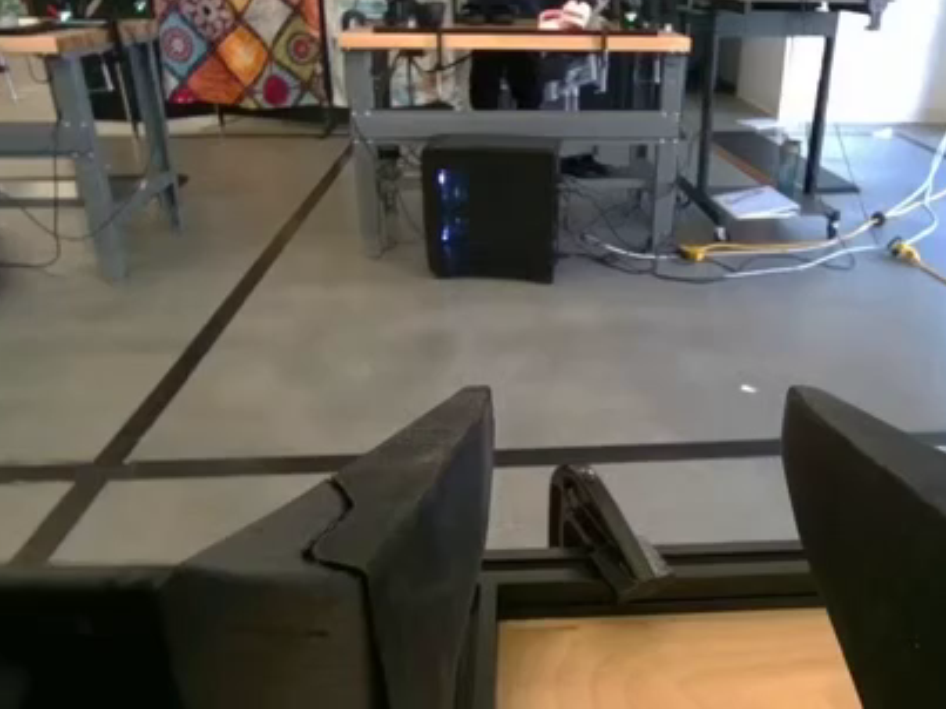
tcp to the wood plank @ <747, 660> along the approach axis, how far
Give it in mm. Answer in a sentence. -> Moving straight along its axis, the tool tip reaches the level of the wood plank @ <747, 660> after 128 mm.
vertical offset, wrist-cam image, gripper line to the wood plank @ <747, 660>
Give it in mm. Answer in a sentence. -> In the eye-in-hand camera, the up/down gap between the gripper's aim and the wood plank @ <747, 660> is 175 mm down.
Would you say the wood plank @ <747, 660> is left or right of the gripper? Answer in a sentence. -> To reach the wood plank @ <747, 660>, the hand has to go right.
